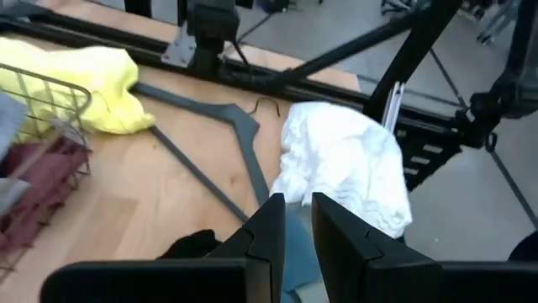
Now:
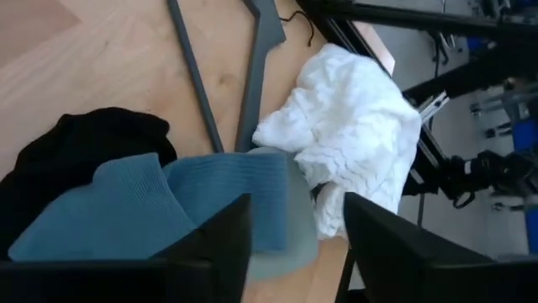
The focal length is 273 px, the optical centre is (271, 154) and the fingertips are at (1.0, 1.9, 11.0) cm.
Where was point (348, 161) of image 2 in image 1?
[334, 187]
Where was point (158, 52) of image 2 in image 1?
[186, 190]
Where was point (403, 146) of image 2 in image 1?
[376, 149]
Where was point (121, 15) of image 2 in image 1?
[156, 182]
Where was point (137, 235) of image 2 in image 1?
out of view
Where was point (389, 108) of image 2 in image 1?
[344, 134]
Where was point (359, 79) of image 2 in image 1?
[313, 127]
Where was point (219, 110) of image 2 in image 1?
[241, 201]
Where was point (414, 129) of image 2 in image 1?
[375, 133]
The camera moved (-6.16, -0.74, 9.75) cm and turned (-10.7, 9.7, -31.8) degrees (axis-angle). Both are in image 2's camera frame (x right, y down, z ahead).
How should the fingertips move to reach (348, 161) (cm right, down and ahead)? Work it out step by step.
Same point in image 1: (334, 187)
Lens distortion: small
Without the rotation = (334, 187) rotated by (10.7, -9.7, 31.8) degrees = (276, 153)
Parallax in x = 276 - 348 = -72 px
Pixels from centre = 276 - 271 = 5 px
Depth = (focal length * move right - pixels from centre * move ahead) / parallax = (273 * (-6.16) - 5 * 9.75) / (-72) = (-1681.68 - 48.75) / (-72) = -1730.43 / (-72) = 24.0 cm
Right of the camera = (x - centre x) * depth / focal length = (348 - 271) * 24.0 / 273 = 6.8 cm
Down from the camera = (y - centre y) * depth / focal length = (161 - 154) * 24.0 / 273 = 0.6 cm
From the fingertips = (right, down, depth) - fingertips = (6.8, 0.6, 24.0) - (1.0, 1.9, 11.0) = (5.8, -1.3, 13.0) cm
Is that point where the fingertips would close? no
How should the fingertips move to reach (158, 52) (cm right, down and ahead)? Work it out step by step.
Same point in image 1: (186, 190)
Lens distortion: small, but the point shifts too little to triangulate reliably
Depth ~ 25.6 cm
Right of the camera = (x - centre x) * depth / focal length = (158 - 271) * 25.6 / 273 = -10.6 cm
Down from the camera = (y - centre y) * depth / focal length = (52 - 154) * 25.6 / 273 = -9.6 cm
From the fingertips = (right, down, depth) - fingertips = (-10.6, -9.6, 25.6) - (1.0, 1.9, 11.0) = (-11.6, -11.5, 14.6) cm
Is that point where the fingertips would close? no
